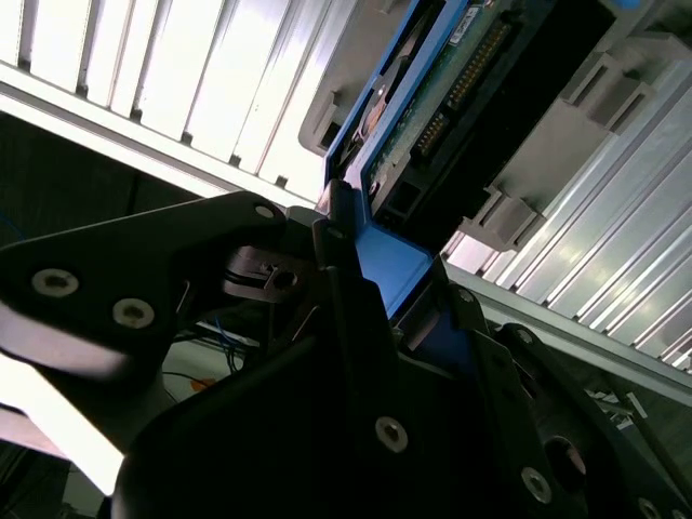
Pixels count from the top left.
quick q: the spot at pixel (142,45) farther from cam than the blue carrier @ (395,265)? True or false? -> True.
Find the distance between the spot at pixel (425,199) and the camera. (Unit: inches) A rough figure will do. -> 5 inches.
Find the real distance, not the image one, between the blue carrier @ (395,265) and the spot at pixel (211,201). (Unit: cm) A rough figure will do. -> 6 centimetres.
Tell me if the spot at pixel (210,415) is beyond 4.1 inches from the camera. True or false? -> False.
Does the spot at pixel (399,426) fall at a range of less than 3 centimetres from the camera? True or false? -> False.
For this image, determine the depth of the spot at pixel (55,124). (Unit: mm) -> 323 millimetres.
